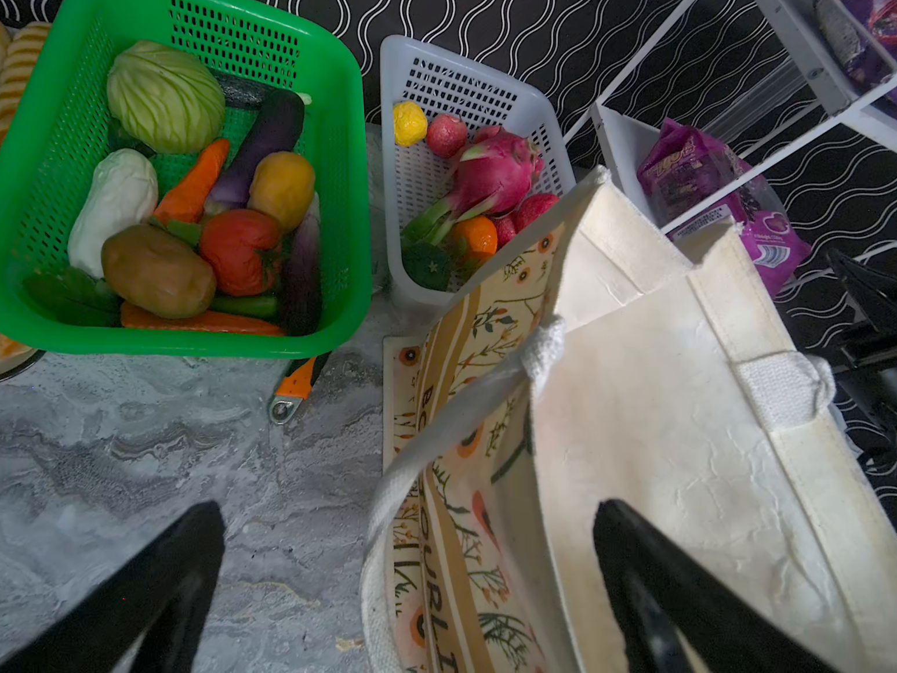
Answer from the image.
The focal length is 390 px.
(1) Is 260 millimeters more than the distance from the fingertips to the yellow-orange vegetable? Return a boolean.
Solution: false
